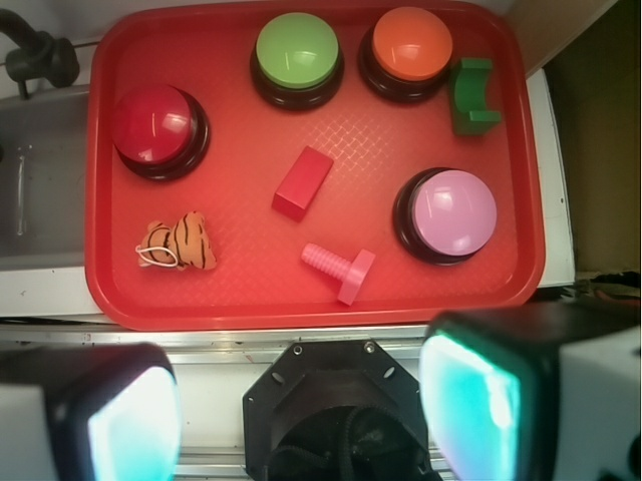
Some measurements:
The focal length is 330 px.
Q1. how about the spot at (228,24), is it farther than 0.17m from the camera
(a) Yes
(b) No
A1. a

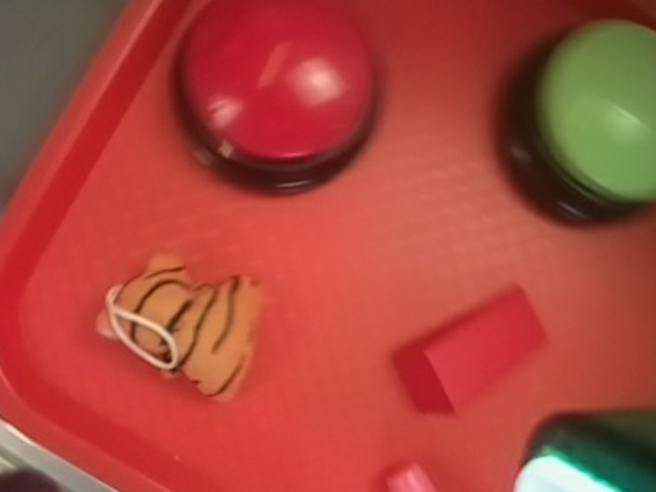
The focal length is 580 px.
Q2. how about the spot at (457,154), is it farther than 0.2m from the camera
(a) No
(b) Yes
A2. b

